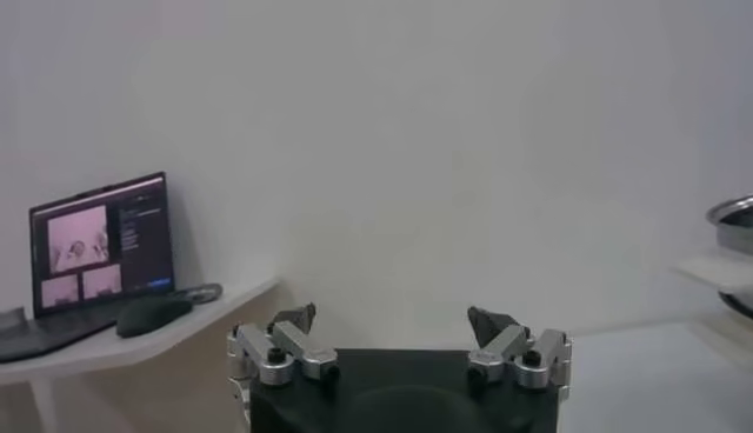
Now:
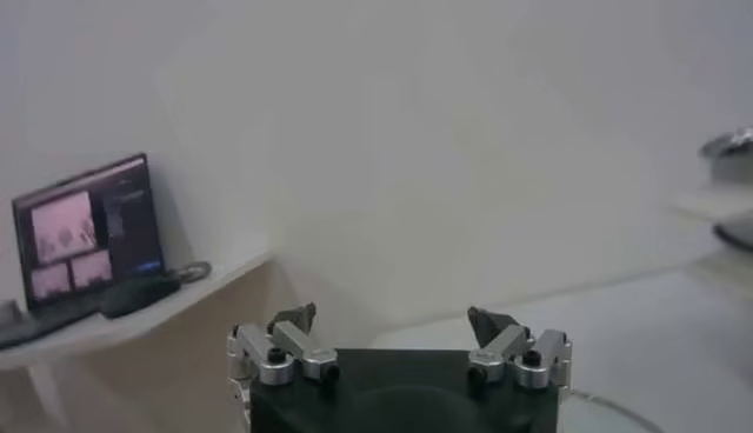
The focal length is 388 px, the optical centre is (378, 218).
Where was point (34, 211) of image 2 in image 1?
[51, 221]
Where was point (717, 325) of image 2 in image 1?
[720, 381]
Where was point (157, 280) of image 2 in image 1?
[170, 300]
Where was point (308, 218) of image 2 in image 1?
[319, 245]
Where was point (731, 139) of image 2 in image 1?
[737, 203]
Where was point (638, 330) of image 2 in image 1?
[641, 380]
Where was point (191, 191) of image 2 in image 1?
[205, 211]
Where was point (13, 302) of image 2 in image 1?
[21, 310]
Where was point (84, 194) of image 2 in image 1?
[101, 208]
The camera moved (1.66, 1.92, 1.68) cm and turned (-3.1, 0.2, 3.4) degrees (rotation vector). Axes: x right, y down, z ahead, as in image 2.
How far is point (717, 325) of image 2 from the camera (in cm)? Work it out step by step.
In image 1: (720, 381)
Lens distortion: small
Corrected for the turn = (720, 381) rotated by (3.1, -0.2, -3.4) degrees = (719, 337)
Shift in y = 337 - 325 = 12 px
Pixels from centre = 337 - 218 = 119 px
Depth = (focal length × move down - pixels from centre × move ahead) / shift = (388 × 1.92 - 119 × 1.68) / 12 = (744.96 - 199.92) / 12 = 545.04 / 12 = 45.4 cm
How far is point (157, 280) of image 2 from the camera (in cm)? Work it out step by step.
In image 1: (170, 300)
Lens distortion: small
Corrected for the turn = (170, 300) rotated by (3.1, -0.2, -3.4) degrees = (175, 291)
Shift in x = 175 - 157 = 18 px
Pixels from centre = 175 - 378 = -203 px
Depth = (focal length × move right - pixels from centre × move ahead) / shift = (388 × 1.66 - (-203) × 1.68) / 18 = (644.08 - (-341.04)) / 18 = 985.12 / 18 = 54.7 cm
